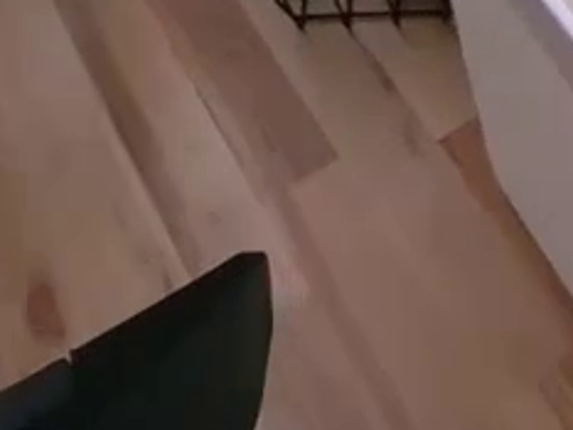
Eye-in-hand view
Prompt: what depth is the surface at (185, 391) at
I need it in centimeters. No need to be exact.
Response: approx. 8 cm

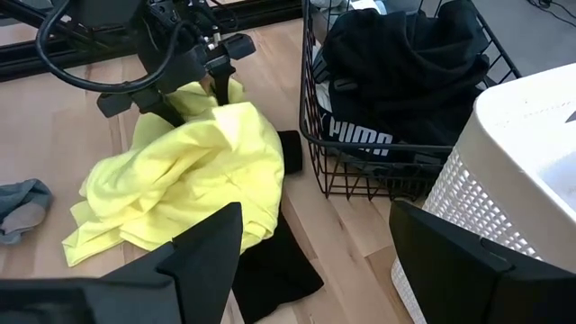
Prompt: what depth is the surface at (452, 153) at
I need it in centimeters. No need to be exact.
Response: approx. 15 cm

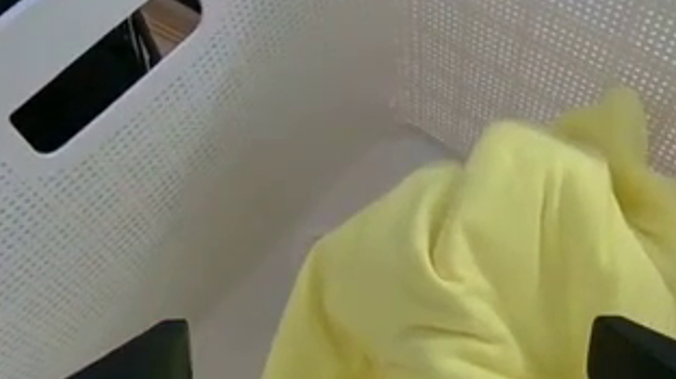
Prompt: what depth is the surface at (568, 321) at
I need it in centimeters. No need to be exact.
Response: approx. 22 cm

